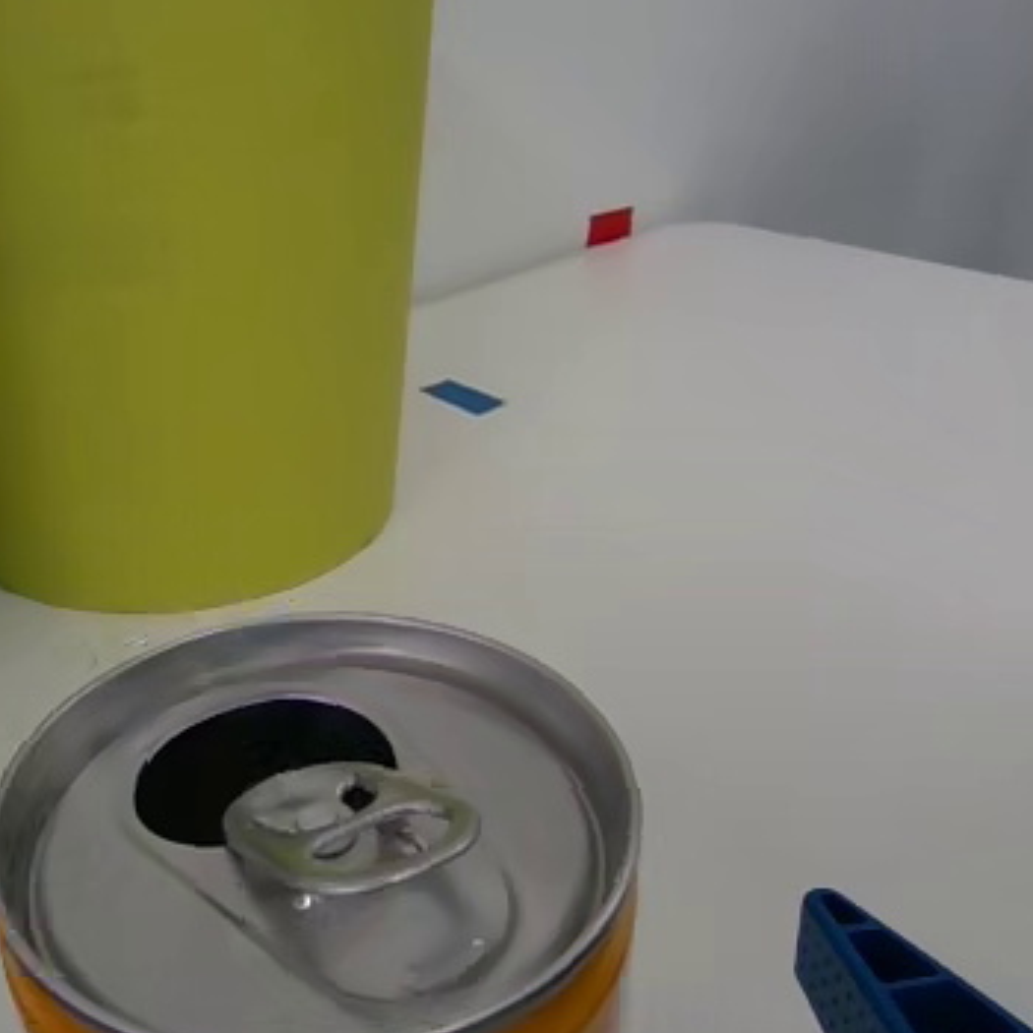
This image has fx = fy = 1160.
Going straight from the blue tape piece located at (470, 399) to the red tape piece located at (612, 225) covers 25 cm.
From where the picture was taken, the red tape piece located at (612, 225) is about 69 cm away.
